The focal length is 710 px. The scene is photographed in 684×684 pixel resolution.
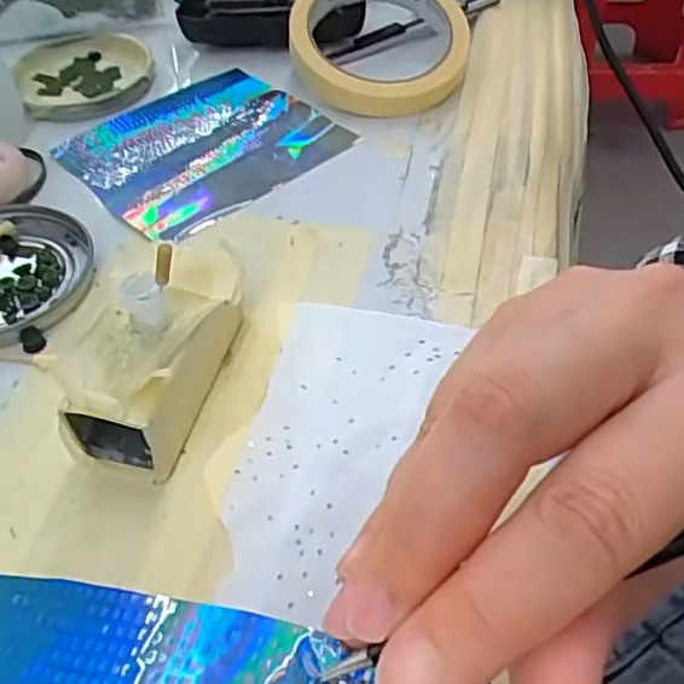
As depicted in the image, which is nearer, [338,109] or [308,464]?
[308,464]

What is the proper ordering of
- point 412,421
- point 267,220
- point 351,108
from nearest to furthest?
point 412,421
point 267,220
point 351,108

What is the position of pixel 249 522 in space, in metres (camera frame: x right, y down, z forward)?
(-0.029, 0.057, 0.223)

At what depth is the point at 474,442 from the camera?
119 mm

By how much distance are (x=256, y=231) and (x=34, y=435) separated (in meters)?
0.129

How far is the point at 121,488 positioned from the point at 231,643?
0.107 m

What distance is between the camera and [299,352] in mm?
269

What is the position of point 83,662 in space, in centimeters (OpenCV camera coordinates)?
(-5.1, 6.4, 14.0)

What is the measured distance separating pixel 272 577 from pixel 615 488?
0.125 m

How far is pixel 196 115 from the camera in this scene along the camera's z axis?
0.382 m

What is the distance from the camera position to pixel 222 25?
1.361 ft

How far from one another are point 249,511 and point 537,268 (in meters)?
0.159

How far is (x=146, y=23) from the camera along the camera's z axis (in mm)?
452

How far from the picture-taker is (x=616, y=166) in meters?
1.606

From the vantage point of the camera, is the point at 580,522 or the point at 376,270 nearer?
the point at 580,522

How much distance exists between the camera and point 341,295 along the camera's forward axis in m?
0.290

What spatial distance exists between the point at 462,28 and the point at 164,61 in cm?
20.3

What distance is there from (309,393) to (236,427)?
0.097 feet

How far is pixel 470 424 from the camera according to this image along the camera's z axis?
0.392 feet

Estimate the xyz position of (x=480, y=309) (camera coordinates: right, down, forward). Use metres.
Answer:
(0.056, -0.013, 0.283)

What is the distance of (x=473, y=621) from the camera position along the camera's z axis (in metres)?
0.116

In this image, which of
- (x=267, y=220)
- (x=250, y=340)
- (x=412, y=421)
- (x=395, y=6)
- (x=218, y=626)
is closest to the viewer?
(x=218, y=626)

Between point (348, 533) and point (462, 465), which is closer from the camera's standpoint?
point (462, 465)
